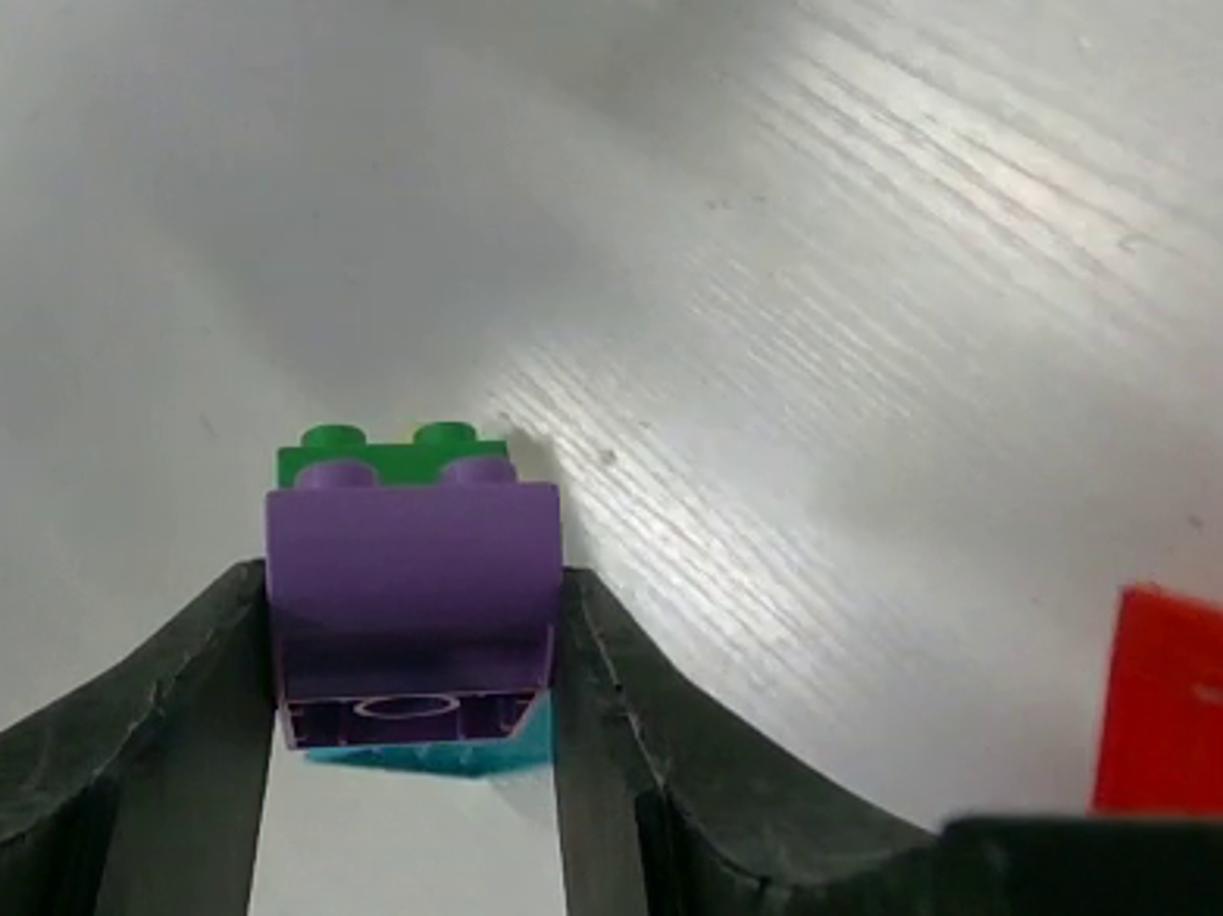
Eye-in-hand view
Quick one: the purple brick at (411, 595) wider than 60 millimetres? Reply YES or NO.
=> NO.
Toward which side of the image, left or right, must the purple brick at (411, 595) move to be horizontally centred?
=> Right.
